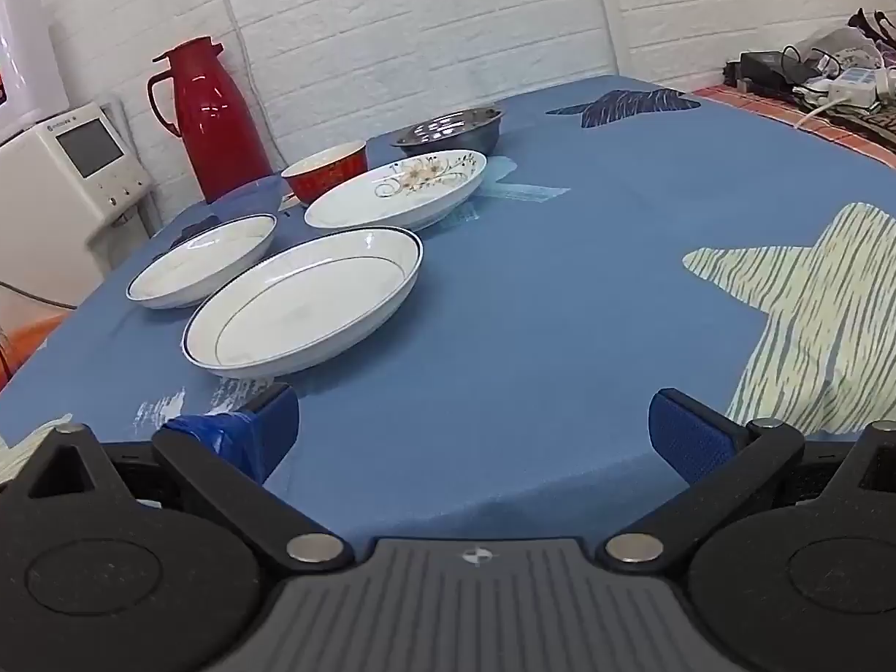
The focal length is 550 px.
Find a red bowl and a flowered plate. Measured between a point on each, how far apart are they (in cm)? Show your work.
Red bowl: at (326, 169), depth ~ 58.7 cm
Flowered plate: at (394, 187), depth ~ 58.0 cm
Offset in the image plane ~ 8.2 cm
Depth offset = 58.7 - 58.0 = 0.7 cm
Straight-line distance = sqrt(offset in the image plane**2 + depth offset**2) = sqrt(8.2**2 + 0.7**2) = 8.2 cm
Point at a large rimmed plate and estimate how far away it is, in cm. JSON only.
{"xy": [306, 299], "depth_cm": 38.7}
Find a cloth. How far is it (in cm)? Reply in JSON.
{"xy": [861, 306], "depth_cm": 22.1}
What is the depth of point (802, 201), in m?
0.336
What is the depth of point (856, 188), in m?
0.329
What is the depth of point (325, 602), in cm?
4.7
